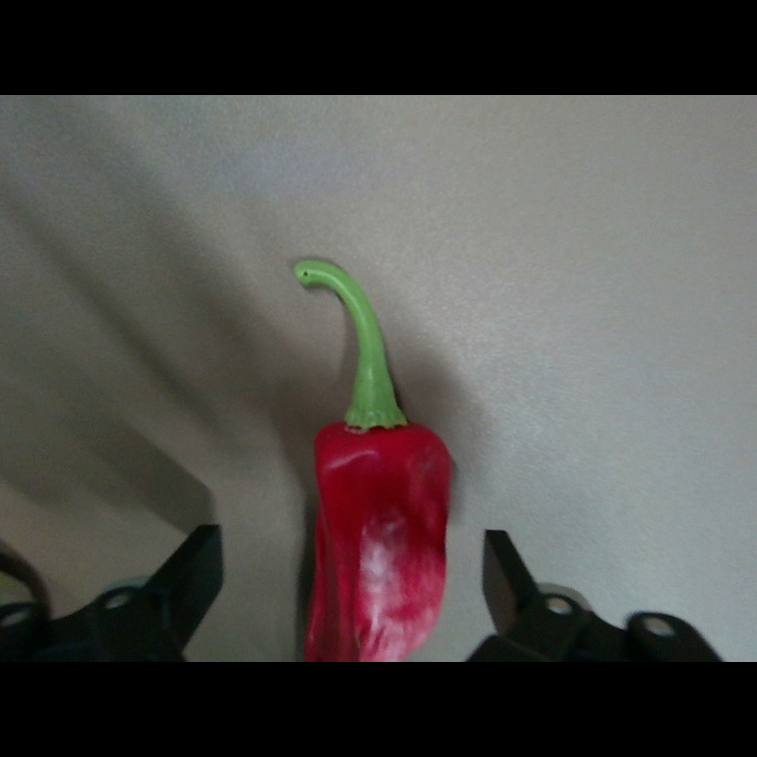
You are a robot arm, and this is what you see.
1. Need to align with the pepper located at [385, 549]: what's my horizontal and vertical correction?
The in-plane displacement between the gripper axis and the pepper located at [385, 549] amounts to 1.1 cm to the right and 2.3 cm up.
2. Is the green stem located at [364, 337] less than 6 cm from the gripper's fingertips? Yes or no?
no
